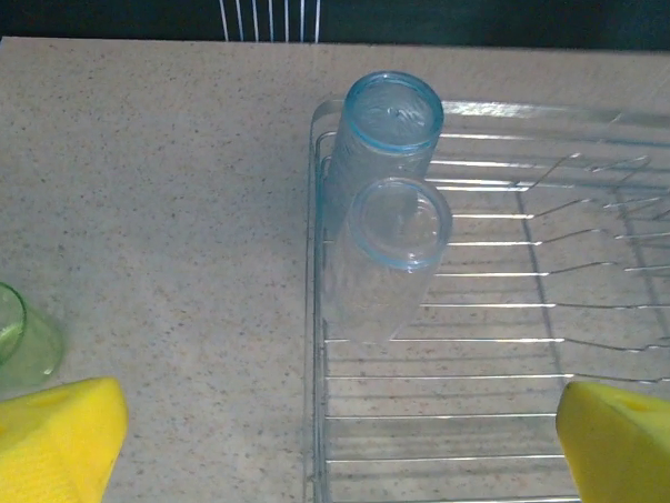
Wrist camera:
Operator: The spot at (277, 181) closer than 13 in to the lens?
Robot: Nope
Operator: Say the depth of the spot at (87, 227). No need to be exact.
Robot: 16 in
Operator: Estimate how far from the lens the spot at (307, 158) is. No need to be exact.
Robot: 18 in
